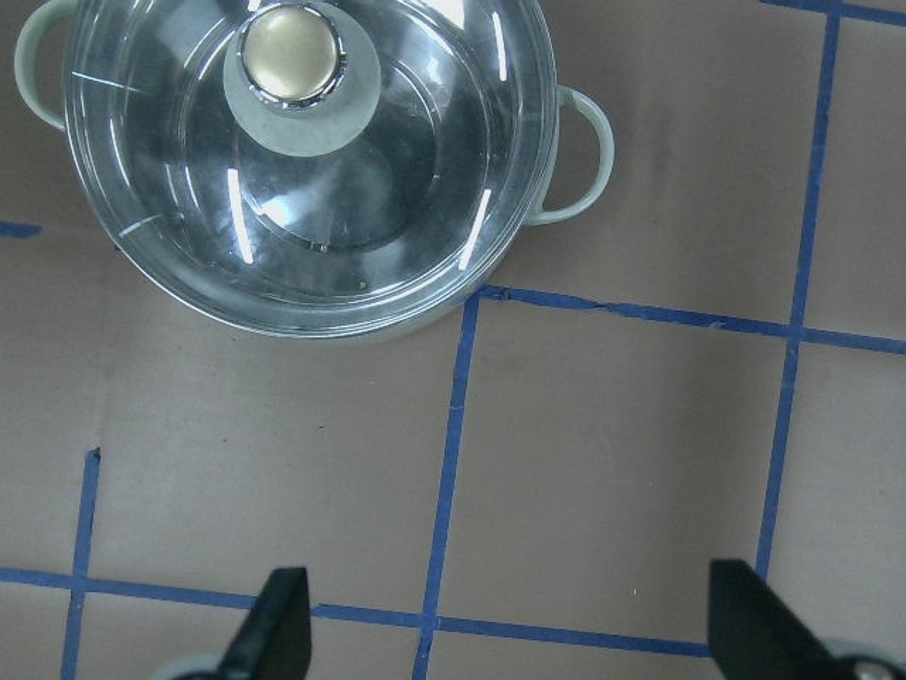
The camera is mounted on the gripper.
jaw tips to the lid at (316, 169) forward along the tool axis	10 inches
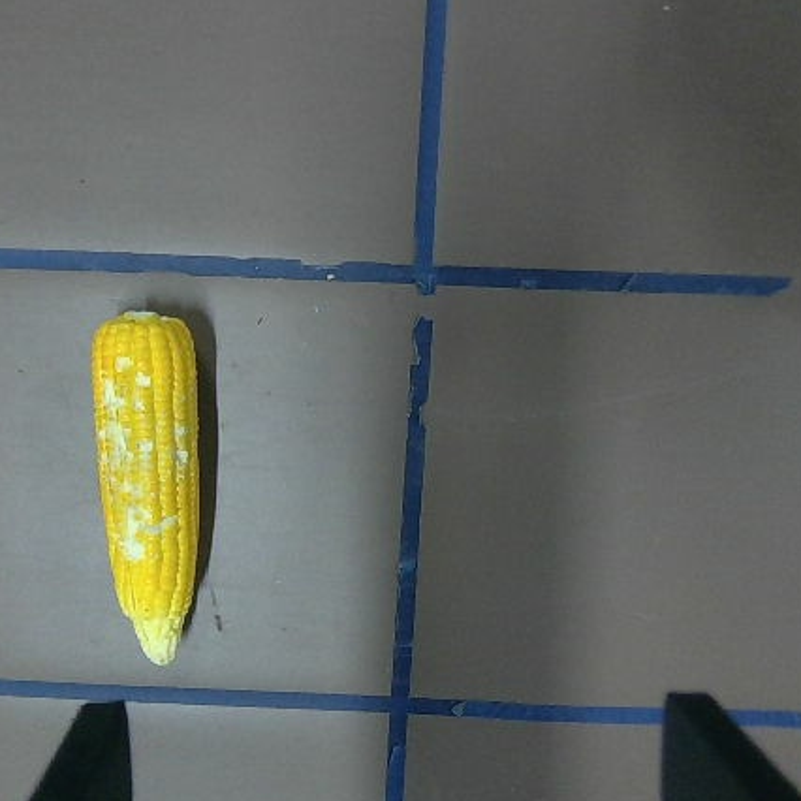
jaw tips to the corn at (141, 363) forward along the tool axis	10 inches
